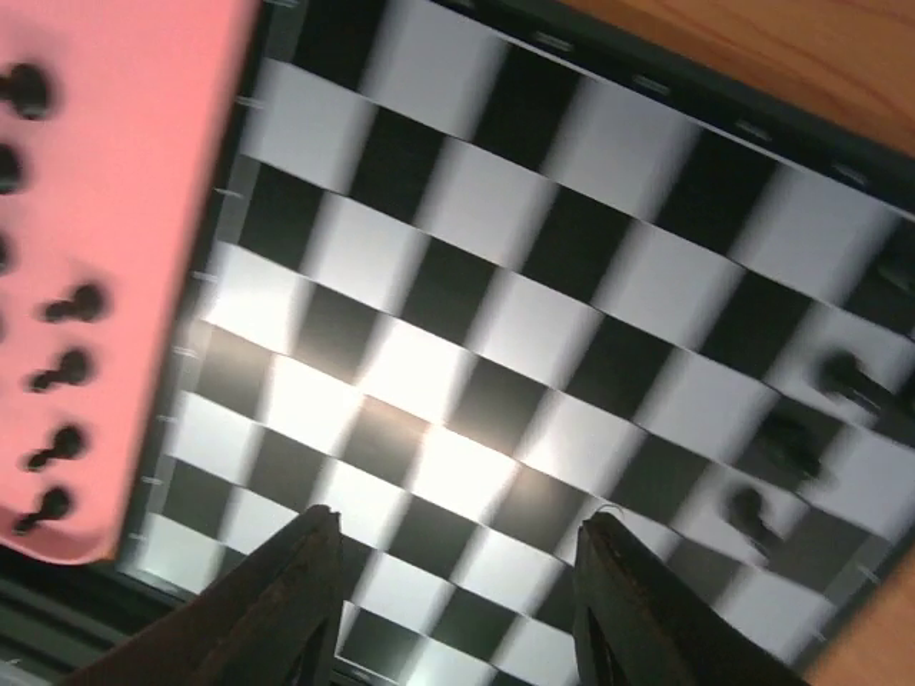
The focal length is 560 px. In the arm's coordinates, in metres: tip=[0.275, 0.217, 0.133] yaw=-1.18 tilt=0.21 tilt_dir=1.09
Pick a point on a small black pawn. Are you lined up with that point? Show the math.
Small black pawn: pixel (26, 86)
Spot straight below the gripper: (507, 353)
Gap right in the picture ≈ -0.173 m
Gap up in the picture ≈ 0.091 m
Picture right, in the arm's axes = (cos(yaw), sin(yaw)) = (cos(-1.18), sin(-1.18)) = (0.381, -0.925)
Picture up, in the arm's axes = (-sin(yaw), cos(yaw)) = (0.925, 0.381)
Move = gap right * picture right + gap up * picture up = -0.173 * (0.381, -0.925) + 0.091 * (0.925, 0.381) = (0.018, 0.195) m
Goal = tip + move = (0.275, 0.217) + (0.018, 0.195) = (0.293, 0.412) m
Distance to move = sqrt(0.018^2 + 0.195^2) = 0.196 m
Lined up (within 0.02 m)? 0.196 >= 0.02, so no
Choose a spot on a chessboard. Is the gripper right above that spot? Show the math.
Chessboard: pixel (512, 300)
Spot straight below the gripper: (507, 353)
Gap right in the picture ≈ 0.001 m
Gap up in the picture ≈ 0.019 m
Picture right, in the arm's axes = (cos(yaw), sin(yaw)) = (cos(-1.18), sin(-1.18)) = (0.381, -0.925)
Picture up, in the arm's axes = (-sin(yaw), cos(yaw)) = (0.925, 0.381)
Move = gap right * picture right + gap up * picture up = 0.001 * (0.381, -0.925) + 0.019 * (0.925, 0.381) = (0.018, 0.006) m
Goal = tip + move = (0.275, 0.217) + (0.018, 0.006) = (0.293, 0.223) m
Distance to move = sqrt(0.018^2 + 0.006^2) = 0.019 m
Lined up (within 0.02 m)? 0.019 < 0.02, so yes
